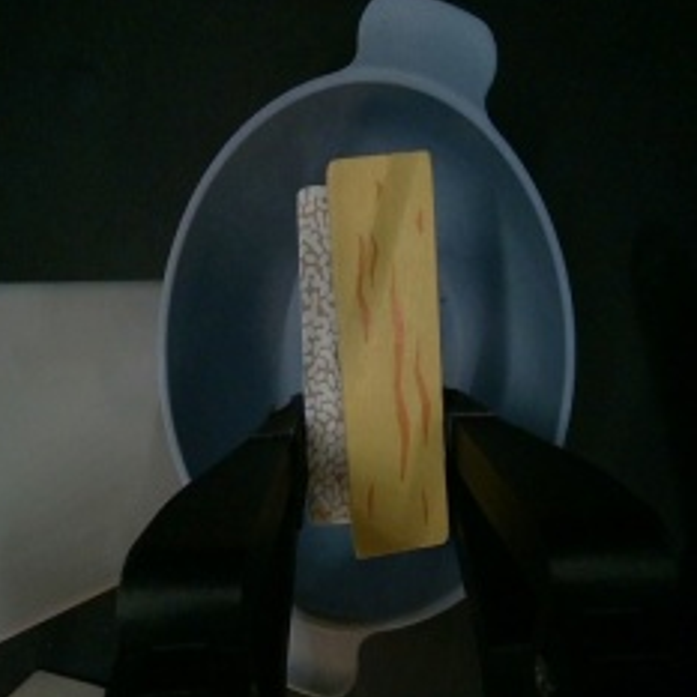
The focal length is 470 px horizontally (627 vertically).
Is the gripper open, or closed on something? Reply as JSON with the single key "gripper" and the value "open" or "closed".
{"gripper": "closed"}
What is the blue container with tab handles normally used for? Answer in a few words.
Holding food or small items
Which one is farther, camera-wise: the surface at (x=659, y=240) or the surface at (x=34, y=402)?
surface at (x=659, y=240)
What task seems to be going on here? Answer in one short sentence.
The gripper seems to be moving two flat pieces into or out of a blue bowl.
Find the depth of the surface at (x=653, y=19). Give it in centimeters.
17.0
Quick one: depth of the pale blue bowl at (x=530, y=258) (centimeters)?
14.0
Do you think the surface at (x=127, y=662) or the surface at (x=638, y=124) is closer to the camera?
surface at (x=127, y=662)
